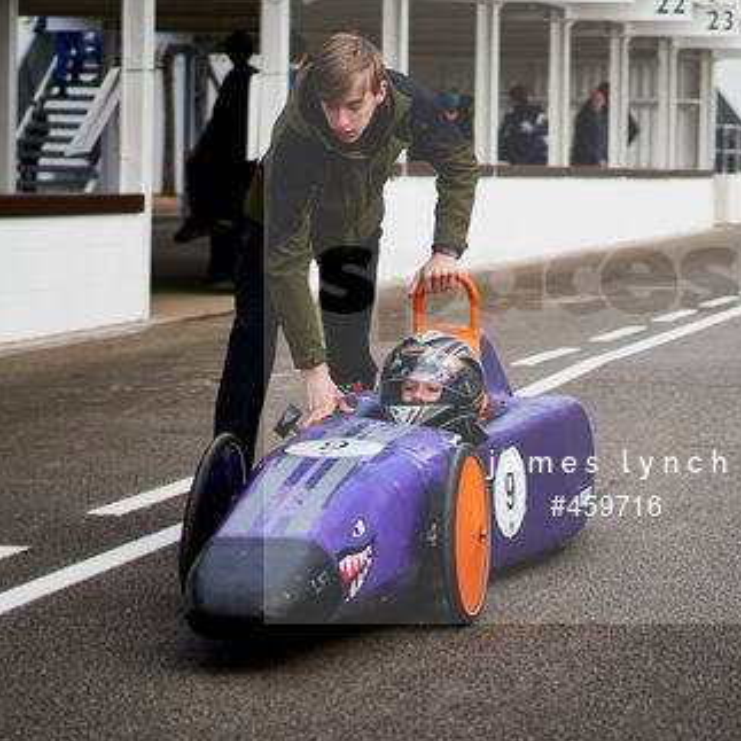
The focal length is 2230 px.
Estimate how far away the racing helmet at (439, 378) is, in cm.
579.7
